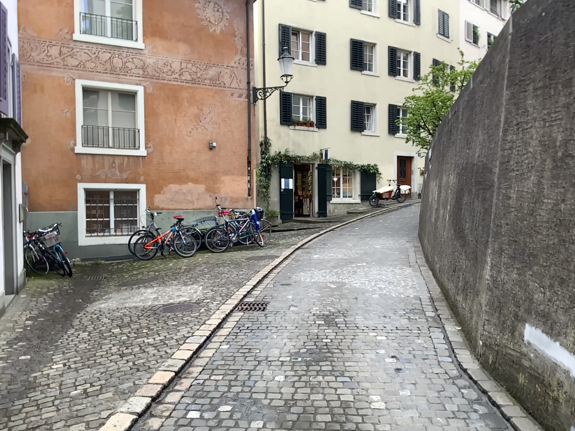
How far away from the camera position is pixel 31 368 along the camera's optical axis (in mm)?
3941

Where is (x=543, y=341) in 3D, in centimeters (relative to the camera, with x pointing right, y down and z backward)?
(157, 76, -287)

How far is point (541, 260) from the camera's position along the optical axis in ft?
9.94

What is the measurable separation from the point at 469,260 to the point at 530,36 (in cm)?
200

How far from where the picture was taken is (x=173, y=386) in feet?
11.3

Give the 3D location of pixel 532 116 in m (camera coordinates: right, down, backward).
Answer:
(1.76, -0.70, -3.37)

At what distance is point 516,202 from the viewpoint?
11.3ft

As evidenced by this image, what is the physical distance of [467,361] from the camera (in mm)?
3869

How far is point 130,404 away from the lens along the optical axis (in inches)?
125

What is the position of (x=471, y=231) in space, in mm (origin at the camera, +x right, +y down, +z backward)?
(1783, 146, -4508)

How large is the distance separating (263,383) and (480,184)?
263cm

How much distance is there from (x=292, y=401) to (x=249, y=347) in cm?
114

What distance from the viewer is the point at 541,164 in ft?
10.3

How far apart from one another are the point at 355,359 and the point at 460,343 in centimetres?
100

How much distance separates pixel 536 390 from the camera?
294cm

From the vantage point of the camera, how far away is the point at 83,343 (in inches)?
179
